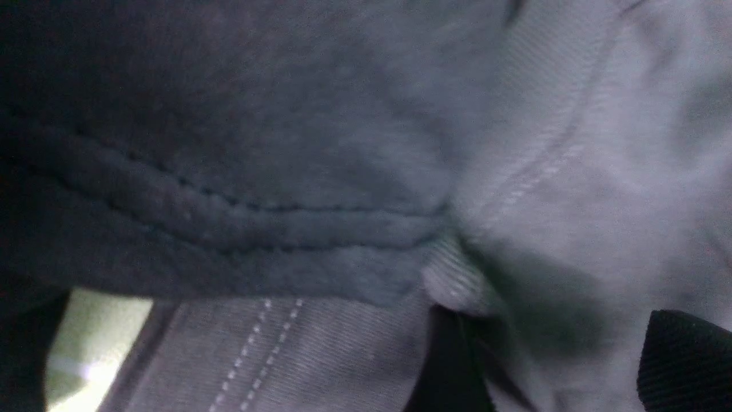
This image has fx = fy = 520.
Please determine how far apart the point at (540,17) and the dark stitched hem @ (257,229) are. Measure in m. 0.074
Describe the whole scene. This is a close, slightly blurry view of dark and grey cloth, with folds and lines of stitching. A pale yellow-green patch shows at the lower left, and a black object pokes in at the lower right edge.
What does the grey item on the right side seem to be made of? Woven fabric
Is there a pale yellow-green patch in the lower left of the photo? Yes, there is a pale yellow-green patch in the lower left.
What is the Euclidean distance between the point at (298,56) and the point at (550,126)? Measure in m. 0.061
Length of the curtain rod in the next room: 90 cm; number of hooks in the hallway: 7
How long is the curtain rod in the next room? 90 cm
